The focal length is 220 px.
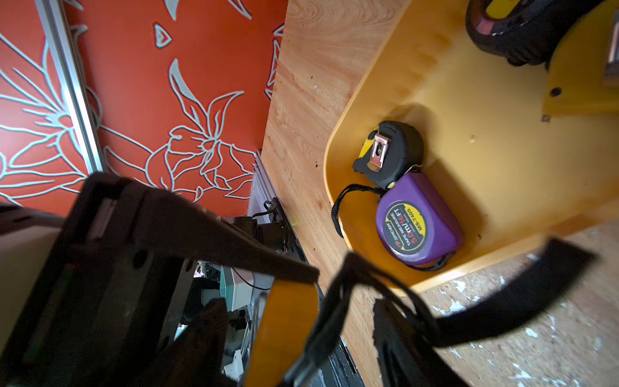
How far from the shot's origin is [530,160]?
5.94 inches

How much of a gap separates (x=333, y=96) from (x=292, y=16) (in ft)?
0.809

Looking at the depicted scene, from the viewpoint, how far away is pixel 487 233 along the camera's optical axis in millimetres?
174

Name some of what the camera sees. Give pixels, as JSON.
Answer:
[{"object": "black strap", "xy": [509, 306]}, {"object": "yellow tape measure", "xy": [285, 328]}]

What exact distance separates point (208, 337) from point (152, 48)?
0.603 m

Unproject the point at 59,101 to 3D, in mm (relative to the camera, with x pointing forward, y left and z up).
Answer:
(455, 514, 171)

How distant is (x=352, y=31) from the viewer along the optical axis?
30.6 centimetres

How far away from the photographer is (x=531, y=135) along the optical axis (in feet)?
0.492

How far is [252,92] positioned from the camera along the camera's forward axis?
0.613 m

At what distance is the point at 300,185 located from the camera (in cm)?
45.5

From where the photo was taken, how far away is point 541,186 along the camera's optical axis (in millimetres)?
146

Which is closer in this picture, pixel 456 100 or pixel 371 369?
pixel 456 100

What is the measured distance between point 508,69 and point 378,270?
0.179 m

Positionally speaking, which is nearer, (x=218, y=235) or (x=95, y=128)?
(x=218, y=235)

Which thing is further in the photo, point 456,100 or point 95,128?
point 95,128

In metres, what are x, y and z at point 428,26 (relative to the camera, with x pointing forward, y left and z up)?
(0.175, -0.102, 0.123)

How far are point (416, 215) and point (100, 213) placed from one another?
0.674 feet

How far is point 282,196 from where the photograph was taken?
1.768 ft
